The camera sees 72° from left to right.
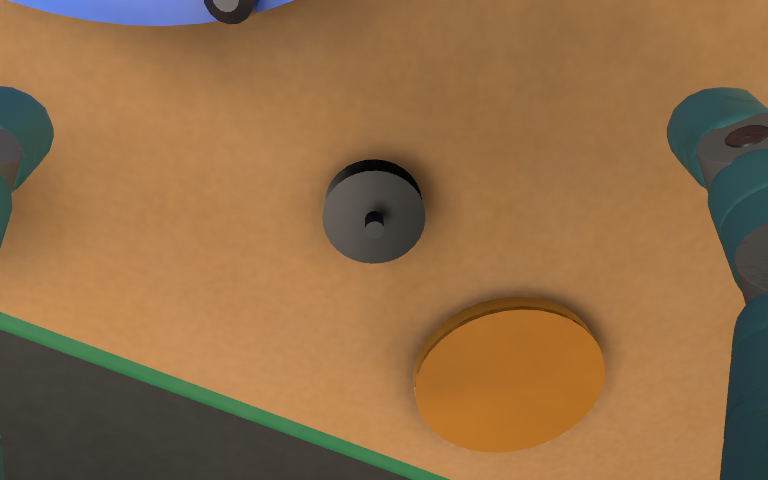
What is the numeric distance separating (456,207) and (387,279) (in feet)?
0.162

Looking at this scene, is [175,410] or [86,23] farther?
[175,410]

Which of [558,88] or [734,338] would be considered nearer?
[734,338]

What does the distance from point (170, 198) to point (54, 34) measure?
7.5 cm

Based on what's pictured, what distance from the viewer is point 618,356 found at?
0.940ft

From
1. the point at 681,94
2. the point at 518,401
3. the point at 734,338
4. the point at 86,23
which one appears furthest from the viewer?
the point at 518,401

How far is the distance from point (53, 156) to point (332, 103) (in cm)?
12.0

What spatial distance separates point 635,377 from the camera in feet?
0.965

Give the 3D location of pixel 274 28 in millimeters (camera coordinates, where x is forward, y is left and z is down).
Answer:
(201, 42, -81)

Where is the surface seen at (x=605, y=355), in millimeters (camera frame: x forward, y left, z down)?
(286, -121, 63)

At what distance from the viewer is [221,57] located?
0.205m

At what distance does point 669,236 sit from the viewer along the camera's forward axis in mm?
252

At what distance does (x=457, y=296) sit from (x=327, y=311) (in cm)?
6.6

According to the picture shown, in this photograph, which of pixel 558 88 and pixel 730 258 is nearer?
pixel 730 258

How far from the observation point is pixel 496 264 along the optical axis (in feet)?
0.838

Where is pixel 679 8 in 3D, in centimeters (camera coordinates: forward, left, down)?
(20.3, -11.4, -9.0)

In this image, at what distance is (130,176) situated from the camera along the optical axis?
8.94 inches

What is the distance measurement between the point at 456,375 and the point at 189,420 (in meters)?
1.195

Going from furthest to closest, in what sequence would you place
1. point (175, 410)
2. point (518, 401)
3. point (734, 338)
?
point (175, 410) → point (518, 401) → point (734, 338)

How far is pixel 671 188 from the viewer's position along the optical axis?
0.240 m

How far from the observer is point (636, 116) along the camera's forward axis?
223 mm

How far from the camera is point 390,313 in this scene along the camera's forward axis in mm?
267
